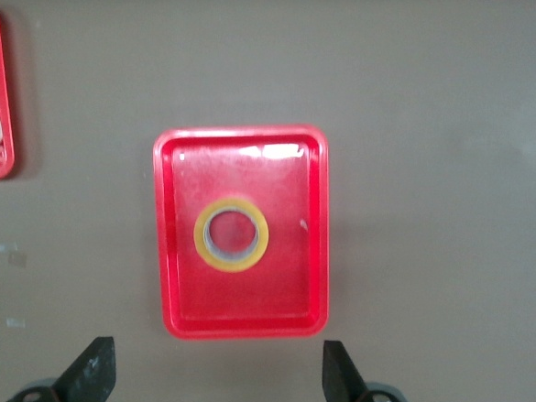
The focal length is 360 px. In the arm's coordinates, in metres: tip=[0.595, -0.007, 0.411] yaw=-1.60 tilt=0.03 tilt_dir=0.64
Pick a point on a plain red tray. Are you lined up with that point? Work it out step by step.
Plain red tray: at (272, 168)
Where the gripper would land: (240, 231)
Error right in the picture ≈ 0.053 m
Error up in the picture ≈ 0.102 m
Picture right, in the arm's axes = (cos(yaw), sin(yaw)) = (cos(-1.60), sin(-1.60)) = (-0.029, -1.000)
Picture up, in the arm's axes = (-sin(yaw), cos(yaw)) = (1.000, -0.029)
Move = error right · picture right + error up · picture up = 0.053 · (-0.029, -1.000) + 0.102 · (1.000, -0.029) = (0.100, -0.056) m
New position = tip + move = (0.595, -0.007) + (0.100, -0.056) = (0.695, -0.063) m
Distance to move = √(0.100² + (-0.056)²) = 0.115 m
Lined up (within 0.02 m)? 0.115 ≥ 0.02, so no
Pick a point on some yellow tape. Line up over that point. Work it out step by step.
Yellow tape: at (219, 259)
Where the gripper would land: (240, 231)
Error right in the picture ≈ -0.031 m
Error up in the picture ≈ -0.036 m
Picture right, in the arm's axes = (cos(yaw), sin(yaw)) = (cos(-1.60), sin(-1.60)) = (-0.029, -1.000)
Picture up, in the arm's axes = (-sin(yaw), cos(yaw)) = (1.000, -0.029)
Move = error right · picture right + error up · picture up = -0.031 · (-0.029, -1.000) + (-0.036) · (1.000, -0.029) = (-0.035, 0.032) m
New position = tip + move = (0.595, -0.007) + (-0.035, 0.032) = (0.560, 0.025) m
Distance to move = √((-0.035)² + 0.032²) = 0.047 m
Lined up to begin with (within 0.02 m)? 0.047 ≥ 0.02, so no
